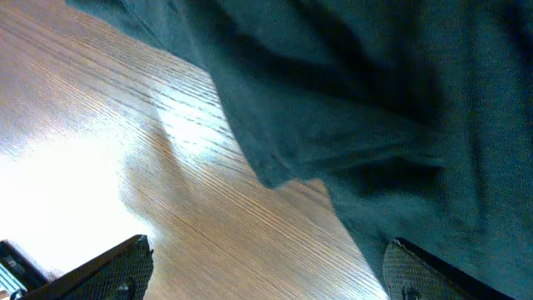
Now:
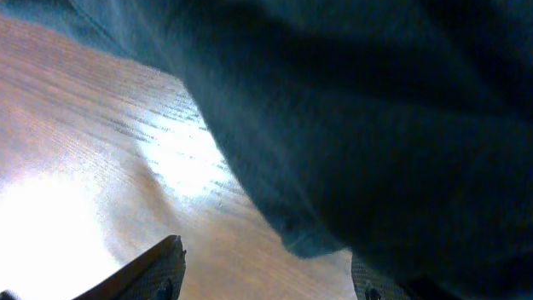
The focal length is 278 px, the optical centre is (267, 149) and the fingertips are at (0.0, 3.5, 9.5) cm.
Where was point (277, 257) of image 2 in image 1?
[265, 207]
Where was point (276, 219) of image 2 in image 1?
[254, 160]
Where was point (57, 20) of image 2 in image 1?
[111, 16]
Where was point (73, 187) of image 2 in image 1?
[95, 144]
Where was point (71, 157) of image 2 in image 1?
[98, 118]
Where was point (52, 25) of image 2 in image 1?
[105, 19]
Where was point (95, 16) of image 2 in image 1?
[142, 18]
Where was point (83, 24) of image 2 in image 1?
[131, 21]
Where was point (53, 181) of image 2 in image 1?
[77, 138]
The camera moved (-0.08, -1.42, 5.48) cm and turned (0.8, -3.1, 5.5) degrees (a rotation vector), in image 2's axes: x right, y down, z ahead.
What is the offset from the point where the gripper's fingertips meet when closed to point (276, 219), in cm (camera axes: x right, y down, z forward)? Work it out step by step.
Same point in image 1: (254, 160)
Lens distortion: small
With the camera's turn undone = (254, 160) rotated by (-0.8, 3.1, -5.5) degrees = (270, 164)
Parallax in y = 164 - 219 = -55 px
Pixels from centre = 164 - 149 = 15 px
Depth = (focal length × move down - pixels from centre × move ahead) / parallax = (278 × (-1.42) - 15 × 5.48) / (-55) = (-394.76 - 82.2) / (-55) = -476.96 / (-55) = 8.7 cm
Right of the camera = (x - centre x) × depth / focal length = (276 - 267) × 8.7 / 278 = 0.3 cm
Down from the camera = (y - centre y) × depth / focal length = (219 - 149) × 8.7 / 278 = 2.2 cm
From the fingertips = (right, down, depth) - fingertips = (0.3, 2.2, 8.7) - (0.0, 3.5, 9.5) = (0.3, -1.3, -0.8) cm
Is that point where the fingertips would close? maybe
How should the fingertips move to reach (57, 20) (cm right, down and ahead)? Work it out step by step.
Same point in image 1: (111, 16)
Lens distortion: small
With the camera's turn undone = (111, 16) rotated by (-0.8, 3.1, -5.5) degrees = (120, 39)
Parallax in x = 120 - 57 = 63 px
Pixels from centre = 120 - 267 = -147 px
Depth = (focal length × move right - pixels from centre × move ahead) / parallax = (278 × (-0.08) - (-147) × 5.48) / 63 = (-22.24 - (-805.56)) / 63 = 783.32 / 63 = 12.4 cm
Right of the camera = (x - centre x) × depth / focal length = (57 - 267) × 12.4 / 278 = -9.4 cm
Down from the camera = (y - centre y) × depth / focal length = (20 - 149) × 12.4 / 278 = -5.8 cm
From the fingertips = (right, down, depth) - fingertips = (-9.4, -5.8, 12.4) - (0.0, 3.5, 9.5) = (-9.4, -9.3, 2.9) cm
Is that point where the fingertips would close? no
